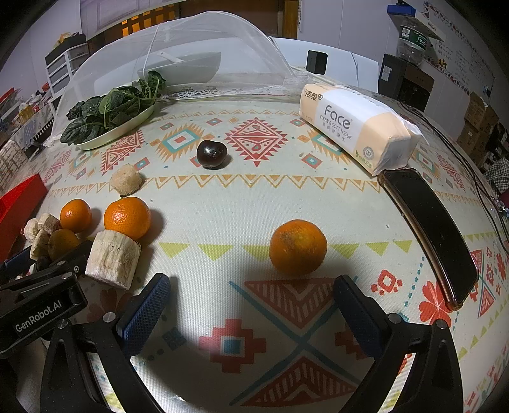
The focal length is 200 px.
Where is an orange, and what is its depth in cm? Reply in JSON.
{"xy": [297, 248], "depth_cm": 9.8}
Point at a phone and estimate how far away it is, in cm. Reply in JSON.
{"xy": [401, 187], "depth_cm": 15.2}
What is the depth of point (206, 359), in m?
0.087
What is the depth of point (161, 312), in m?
0.094
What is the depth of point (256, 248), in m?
0.130
